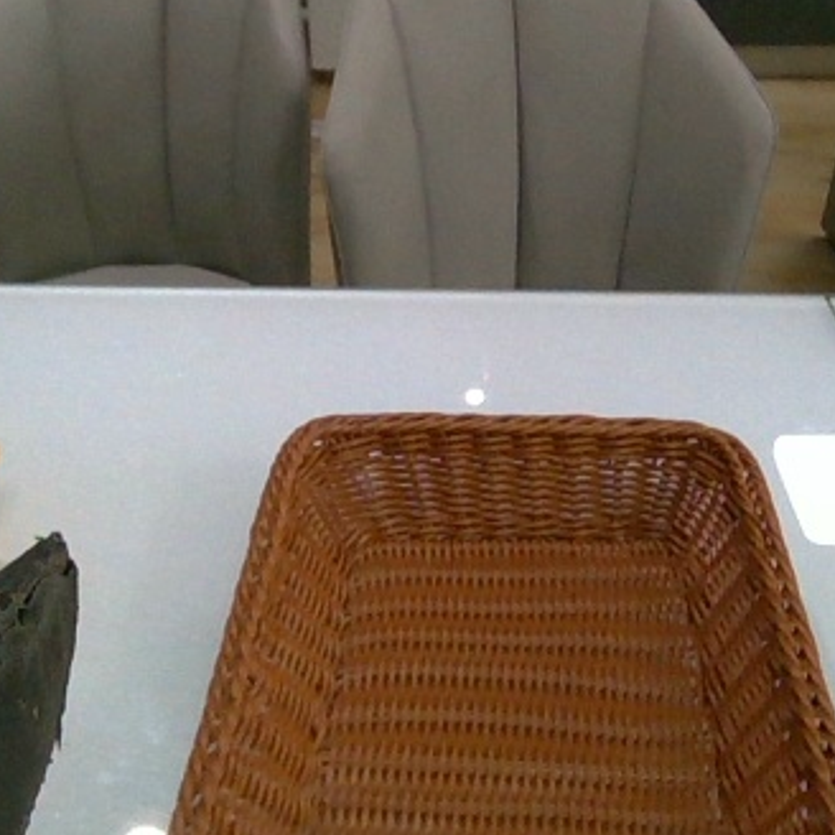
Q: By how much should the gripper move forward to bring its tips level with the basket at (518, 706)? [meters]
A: 0.251
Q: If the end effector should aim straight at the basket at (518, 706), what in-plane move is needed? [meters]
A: 0.040 right, 0.313 down
